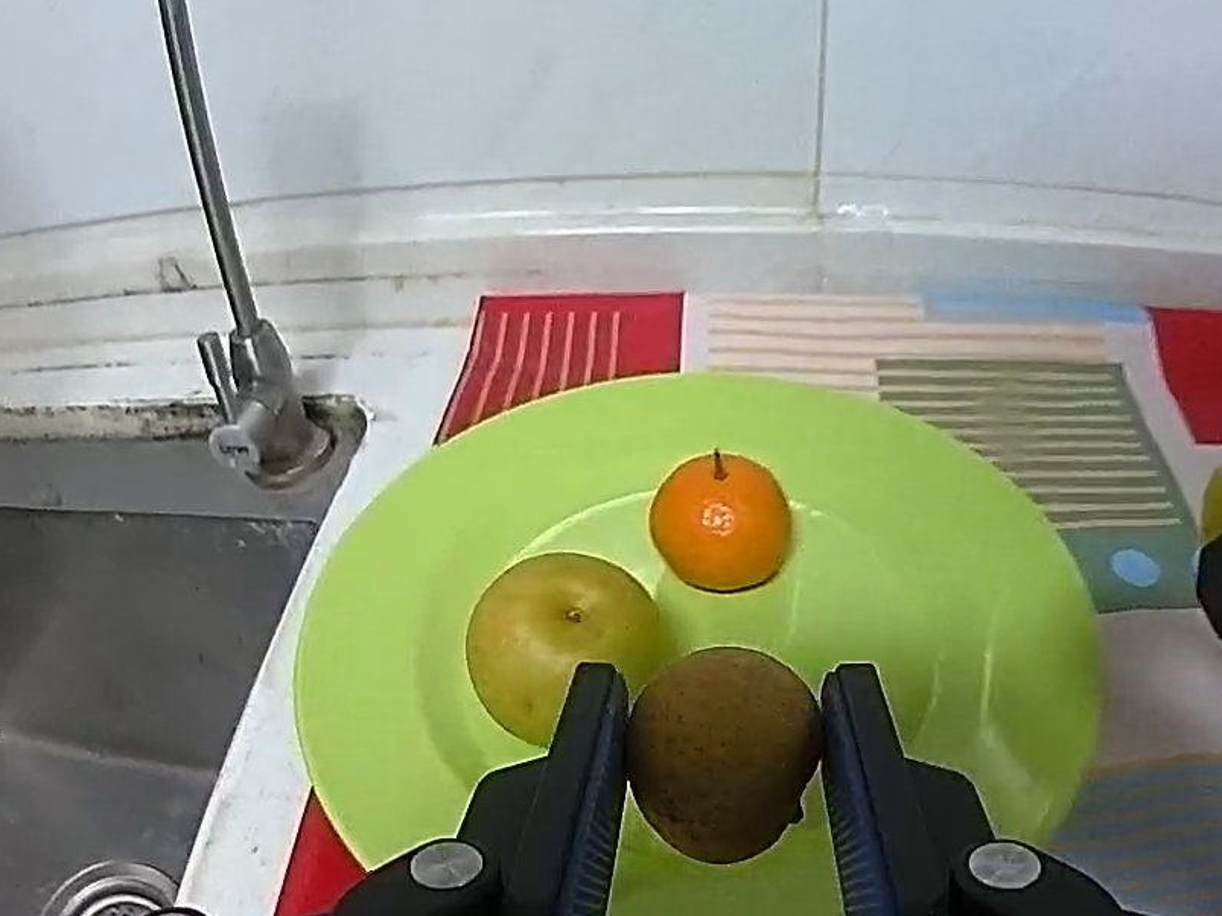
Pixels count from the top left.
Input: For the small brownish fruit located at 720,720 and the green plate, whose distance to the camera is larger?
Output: green plate
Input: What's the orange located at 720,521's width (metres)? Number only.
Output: 0.040
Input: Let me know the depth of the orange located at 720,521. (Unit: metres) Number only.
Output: 0.260
